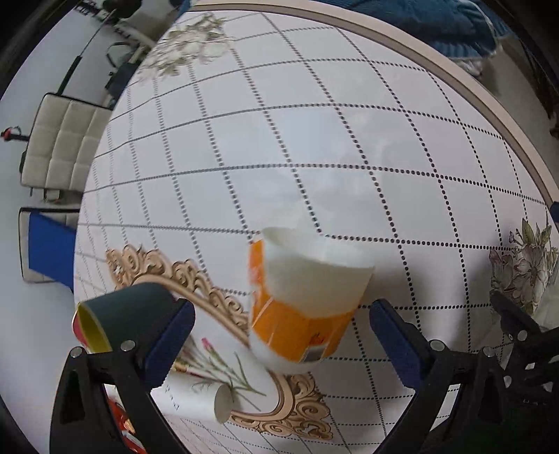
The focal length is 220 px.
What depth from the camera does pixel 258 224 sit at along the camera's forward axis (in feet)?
0.613

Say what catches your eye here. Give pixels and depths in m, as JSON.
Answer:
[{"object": "small white cup", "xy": [217, 401], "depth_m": 0.181}, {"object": "round table", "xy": [314, 139], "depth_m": 0.167}]

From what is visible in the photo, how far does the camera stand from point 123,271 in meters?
0.245

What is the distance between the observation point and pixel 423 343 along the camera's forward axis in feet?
0.225

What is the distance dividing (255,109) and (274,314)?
0.581 ft

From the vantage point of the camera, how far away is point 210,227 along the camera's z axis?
0.654 feet

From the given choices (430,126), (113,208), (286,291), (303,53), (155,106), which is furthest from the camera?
(113,208)

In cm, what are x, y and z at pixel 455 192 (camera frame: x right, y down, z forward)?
(15.3, -3.9, 13.9)

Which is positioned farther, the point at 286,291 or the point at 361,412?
the point at 361,412

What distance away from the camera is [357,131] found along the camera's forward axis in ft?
0.517

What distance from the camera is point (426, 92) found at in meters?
0.133

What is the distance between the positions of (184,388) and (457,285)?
300mm

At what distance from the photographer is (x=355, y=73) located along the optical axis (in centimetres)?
15.0

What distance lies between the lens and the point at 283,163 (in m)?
0.176

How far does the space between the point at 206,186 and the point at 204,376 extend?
0.237 meters

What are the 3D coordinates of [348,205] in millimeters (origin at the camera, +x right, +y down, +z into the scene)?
(54, -25, 166)

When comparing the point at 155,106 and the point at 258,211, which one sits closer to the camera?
the point at 258,211

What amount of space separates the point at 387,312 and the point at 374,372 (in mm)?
132
